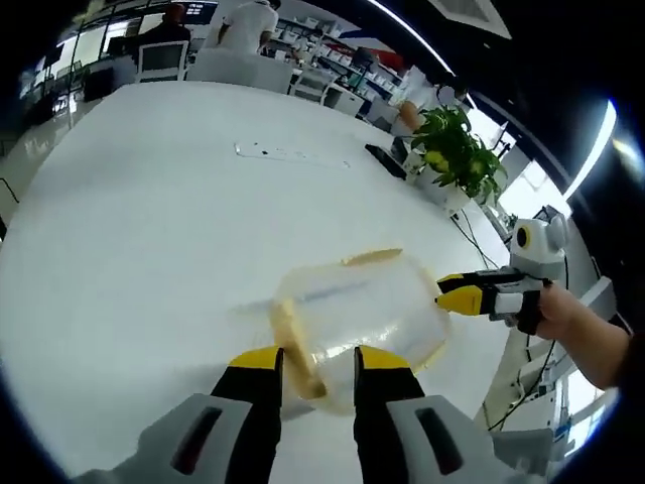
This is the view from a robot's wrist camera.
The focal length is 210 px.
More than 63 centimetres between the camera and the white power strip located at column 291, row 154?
no
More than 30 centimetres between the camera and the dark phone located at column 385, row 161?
yes
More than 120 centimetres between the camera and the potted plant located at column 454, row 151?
no
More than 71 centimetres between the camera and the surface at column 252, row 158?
no
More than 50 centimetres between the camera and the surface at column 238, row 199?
no
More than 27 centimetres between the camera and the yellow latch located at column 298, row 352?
no
